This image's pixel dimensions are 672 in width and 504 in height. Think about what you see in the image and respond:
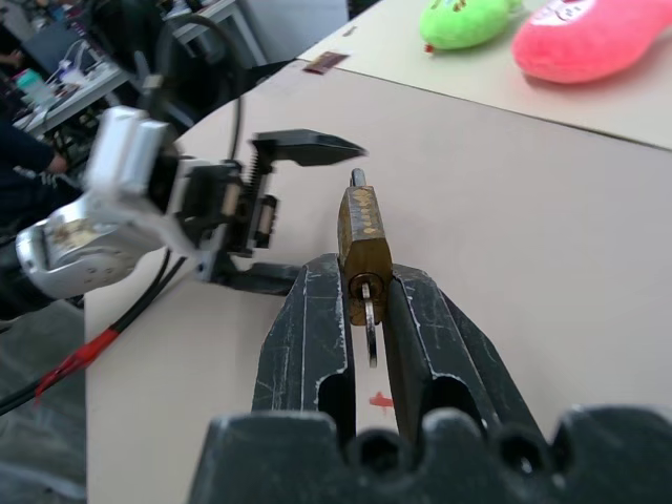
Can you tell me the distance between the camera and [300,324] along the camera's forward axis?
0.070 meters

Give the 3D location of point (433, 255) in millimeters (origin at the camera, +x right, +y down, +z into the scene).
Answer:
(64, 3, 261)

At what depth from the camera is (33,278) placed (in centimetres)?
29.2

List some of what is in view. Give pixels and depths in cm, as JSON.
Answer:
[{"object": "key", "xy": [370, 326], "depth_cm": 8.3}, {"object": "brass padlock", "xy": [363, 232], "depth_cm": 9.0}]

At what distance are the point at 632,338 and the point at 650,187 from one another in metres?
0.107

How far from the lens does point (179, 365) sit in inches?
11.23

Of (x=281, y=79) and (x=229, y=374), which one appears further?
(x=281, y=79)

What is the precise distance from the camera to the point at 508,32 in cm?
42.3

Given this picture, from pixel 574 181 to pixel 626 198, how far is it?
33mm

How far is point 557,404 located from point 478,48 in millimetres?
376

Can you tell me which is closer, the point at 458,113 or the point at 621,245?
the point at 621,245

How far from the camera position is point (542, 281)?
0.721 feet

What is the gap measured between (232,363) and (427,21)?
39.2 cm

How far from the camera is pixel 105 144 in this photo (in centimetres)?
19.9

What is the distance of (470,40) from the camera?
0.410 meters

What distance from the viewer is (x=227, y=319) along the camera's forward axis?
29.8 centimetres

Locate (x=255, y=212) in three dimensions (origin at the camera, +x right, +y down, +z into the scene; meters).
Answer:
(-0.047, -0.024, 0.259)

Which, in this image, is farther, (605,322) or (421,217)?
(421,217)
